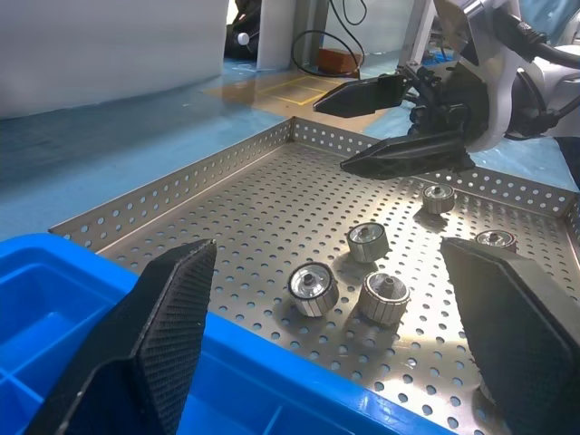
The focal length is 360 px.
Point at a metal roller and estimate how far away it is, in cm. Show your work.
Location: (313, 287)
Opposite edges: (302, 265), (324, 312)
Apparent size = √((324 − 302)² + (312 − 265)²) = 52 px
Actual size ≈ 4.1 cm
Distance = focal length × actual size / apparent size = 360 × 4.1 / 52 = 28.4 cm
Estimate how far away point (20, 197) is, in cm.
37.0
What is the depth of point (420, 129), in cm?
28.2
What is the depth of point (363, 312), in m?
0.279
